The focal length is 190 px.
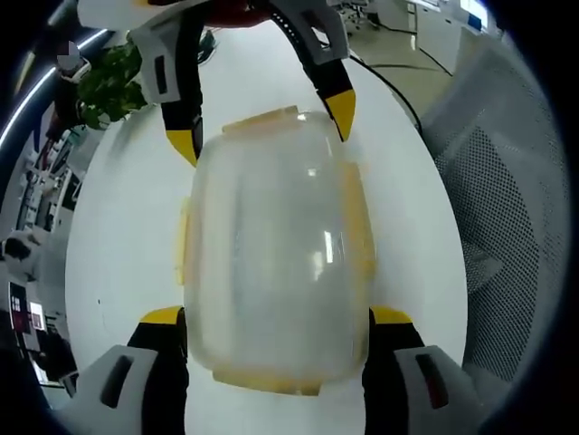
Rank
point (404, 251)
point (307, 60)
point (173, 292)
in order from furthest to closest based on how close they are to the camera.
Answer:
point (173, 292) > point (404, 251) > point (307, 60)

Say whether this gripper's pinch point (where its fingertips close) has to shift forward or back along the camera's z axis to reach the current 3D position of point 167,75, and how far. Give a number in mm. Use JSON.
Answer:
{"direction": "back", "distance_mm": 53}

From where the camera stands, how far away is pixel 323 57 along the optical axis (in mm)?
77

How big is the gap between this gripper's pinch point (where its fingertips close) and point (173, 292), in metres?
0.159

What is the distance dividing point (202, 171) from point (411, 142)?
8.38 inches

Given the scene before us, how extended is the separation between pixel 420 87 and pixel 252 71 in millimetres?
1531

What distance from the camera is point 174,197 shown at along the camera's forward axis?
24.3 cm

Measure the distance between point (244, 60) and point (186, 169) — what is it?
32.6 centimetres

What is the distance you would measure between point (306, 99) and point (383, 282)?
0.240 meters

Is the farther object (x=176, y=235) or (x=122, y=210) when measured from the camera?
(x=122, y=210)

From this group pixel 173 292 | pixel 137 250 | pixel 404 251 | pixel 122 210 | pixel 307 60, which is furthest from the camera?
pixel 122 210

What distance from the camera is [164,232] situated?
9.03 inches

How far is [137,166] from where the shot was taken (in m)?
0.330

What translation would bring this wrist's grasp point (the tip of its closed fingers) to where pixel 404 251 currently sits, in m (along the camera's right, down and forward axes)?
(0.104, -0.024, 0.015)

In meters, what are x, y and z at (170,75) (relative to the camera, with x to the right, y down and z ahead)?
(-0.067, -0.083, 0.072)

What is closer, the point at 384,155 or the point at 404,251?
the point at 404,251

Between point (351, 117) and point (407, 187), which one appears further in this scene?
point (407, 187)

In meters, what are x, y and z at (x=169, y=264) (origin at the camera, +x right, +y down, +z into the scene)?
(-0.149, 0.057, 0.210)

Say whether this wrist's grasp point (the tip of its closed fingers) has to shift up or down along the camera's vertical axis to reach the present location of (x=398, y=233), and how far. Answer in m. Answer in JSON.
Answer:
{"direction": "up", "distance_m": 0.039}

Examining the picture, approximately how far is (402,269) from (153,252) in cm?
30.2

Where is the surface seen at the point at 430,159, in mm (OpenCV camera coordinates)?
(153, -63, 153)

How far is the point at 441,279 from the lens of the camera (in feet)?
0.394

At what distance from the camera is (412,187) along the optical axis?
0.152 metres

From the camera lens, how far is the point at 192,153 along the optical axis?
12.6 cm

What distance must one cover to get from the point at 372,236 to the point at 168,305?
9.62 inches

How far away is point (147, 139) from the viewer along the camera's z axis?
1.168ft

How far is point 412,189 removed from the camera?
15.2 centimetres
